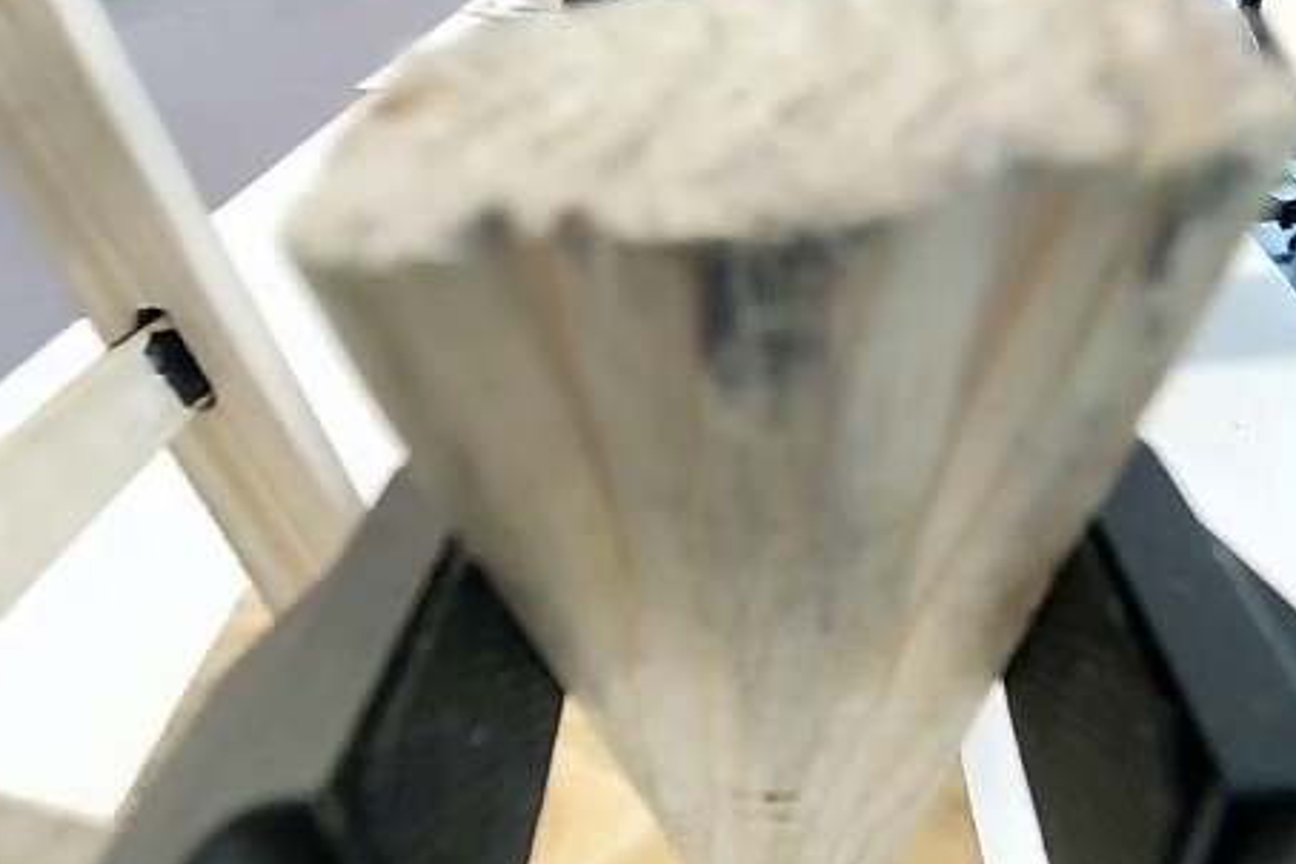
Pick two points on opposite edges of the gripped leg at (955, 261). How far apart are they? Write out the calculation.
Real size ≈ 5.9 cm
Edges: (495, 581), (1259, 51)
Size in the image = √((1259 - 495)² + (581 - 51)²) = 930 px
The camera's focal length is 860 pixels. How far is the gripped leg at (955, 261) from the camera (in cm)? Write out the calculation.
Depth = focal length · real size / size in the image = 860 · 5.9 / 930 = 5.5 cm
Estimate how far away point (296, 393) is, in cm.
20.0
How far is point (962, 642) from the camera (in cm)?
6.9
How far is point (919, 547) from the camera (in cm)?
6.1
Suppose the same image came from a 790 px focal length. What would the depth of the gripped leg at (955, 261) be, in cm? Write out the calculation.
Depth = focal length · real size / size in the image = 790 · 5.9 / 930 = 5.0 cm
